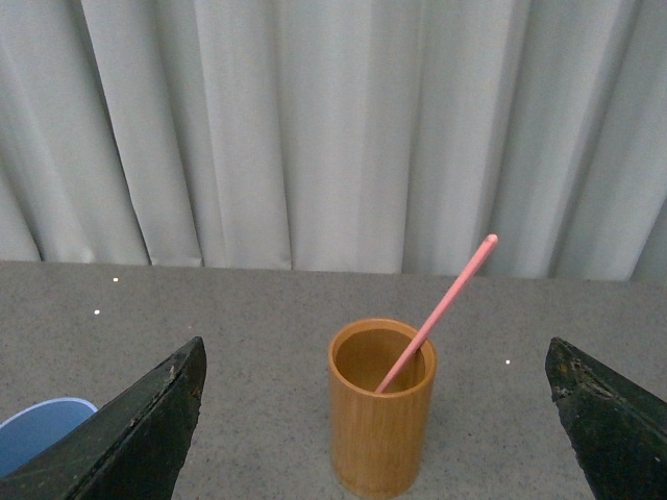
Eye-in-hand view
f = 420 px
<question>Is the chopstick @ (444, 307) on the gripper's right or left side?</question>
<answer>right</answer>
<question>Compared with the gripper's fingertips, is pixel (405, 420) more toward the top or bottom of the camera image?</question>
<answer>bottom</answer>
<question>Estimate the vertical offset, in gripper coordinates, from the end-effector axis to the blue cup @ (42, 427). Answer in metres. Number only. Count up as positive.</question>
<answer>-0.176</answer>
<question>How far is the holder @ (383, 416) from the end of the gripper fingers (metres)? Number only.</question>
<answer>0.205</answer>
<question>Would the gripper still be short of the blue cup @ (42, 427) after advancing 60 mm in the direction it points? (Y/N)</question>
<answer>Y</answer>
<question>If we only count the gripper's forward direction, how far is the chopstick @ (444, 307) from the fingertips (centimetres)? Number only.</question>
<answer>16.7</answer>
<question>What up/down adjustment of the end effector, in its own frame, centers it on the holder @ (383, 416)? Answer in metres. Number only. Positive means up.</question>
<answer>-0.168</answer>
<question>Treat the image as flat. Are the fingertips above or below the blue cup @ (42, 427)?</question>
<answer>above</answer>
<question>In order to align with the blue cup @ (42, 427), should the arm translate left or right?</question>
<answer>left</answer>
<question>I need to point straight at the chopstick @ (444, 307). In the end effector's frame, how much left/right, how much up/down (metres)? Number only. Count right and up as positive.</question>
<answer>[0.072, -0.115]</answer>
